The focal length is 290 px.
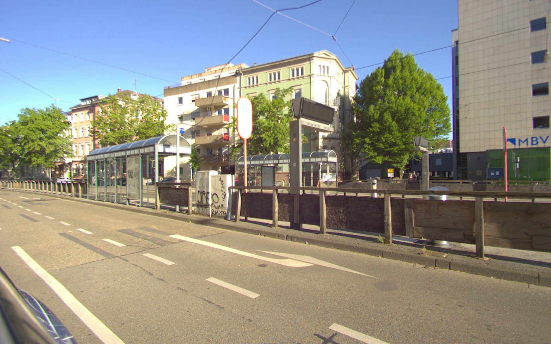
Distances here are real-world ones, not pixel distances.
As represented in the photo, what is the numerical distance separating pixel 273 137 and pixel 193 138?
19.3 meters

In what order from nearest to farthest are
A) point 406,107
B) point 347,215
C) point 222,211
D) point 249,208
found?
point 347,215, point 249,208, point 222,211, point 406,107

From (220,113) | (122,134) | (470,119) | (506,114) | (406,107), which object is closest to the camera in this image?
(406,107)

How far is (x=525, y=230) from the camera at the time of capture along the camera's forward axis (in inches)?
165

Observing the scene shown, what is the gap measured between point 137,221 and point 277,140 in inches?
972

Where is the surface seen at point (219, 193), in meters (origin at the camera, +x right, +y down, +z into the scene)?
(-1.58, 0.68, 8.80)

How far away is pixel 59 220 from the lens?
10.0 meters

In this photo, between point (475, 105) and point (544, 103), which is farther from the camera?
point (475, 105)

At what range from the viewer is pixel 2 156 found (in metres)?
62.9

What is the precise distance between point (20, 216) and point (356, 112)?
30931 millimetres

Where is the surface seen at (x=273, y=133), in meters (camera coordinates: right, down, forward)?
(0.25, -3.85, 30.18)

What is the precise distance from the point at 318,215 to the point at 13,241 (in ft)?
23.7

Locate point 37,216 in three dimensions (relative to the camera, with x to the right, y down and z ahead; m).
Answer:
(-8.99, 1.70, 10.99)

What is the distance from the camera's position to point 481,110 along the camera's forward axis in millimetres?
32380

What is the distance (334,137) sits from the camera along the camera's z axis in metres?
34.8

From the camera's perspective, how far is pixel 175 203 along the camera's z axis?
10.4 m

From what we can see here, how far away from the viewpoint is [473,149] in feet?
108

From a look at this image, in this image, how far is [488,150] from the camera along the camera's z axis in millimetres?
28309

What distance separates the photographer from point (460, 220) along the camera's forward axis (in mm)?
4675

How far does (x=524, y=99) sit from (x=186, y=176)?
43.4 m

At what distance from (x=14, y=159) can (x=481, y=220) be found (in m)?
80.8

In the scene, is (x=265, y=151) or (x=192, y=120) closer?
(x=265, y=151)
